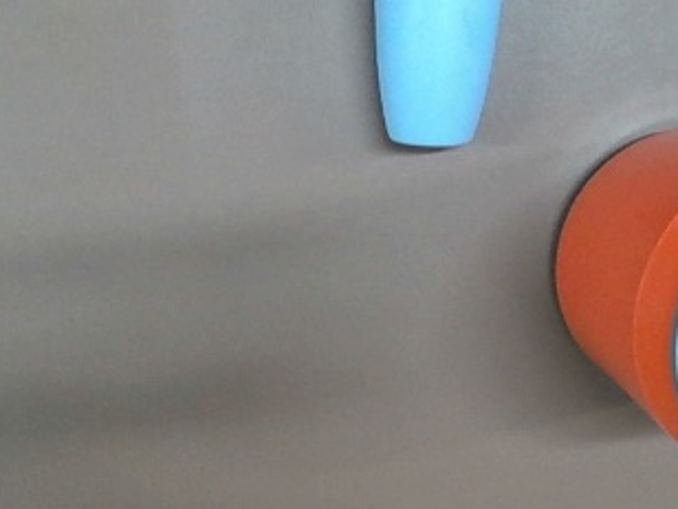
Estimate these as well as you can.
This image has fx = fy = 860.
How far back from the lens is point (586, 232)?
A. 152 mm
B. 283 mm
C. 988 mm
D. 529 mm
D. 529 mm

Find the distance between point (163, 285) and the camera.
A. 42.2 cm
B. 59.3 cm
B. 59.3 cm

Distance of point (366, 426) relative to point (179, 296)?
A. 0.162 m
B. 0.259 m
A. 0.162 m

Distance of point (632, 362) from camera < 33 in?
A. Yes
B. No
A. Yes

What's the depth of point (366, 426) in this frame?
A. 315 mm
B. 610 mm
B. 610 mm

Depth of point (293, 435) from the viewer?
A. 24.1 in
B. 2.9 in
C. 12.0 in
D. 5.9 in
A. 24.1 in

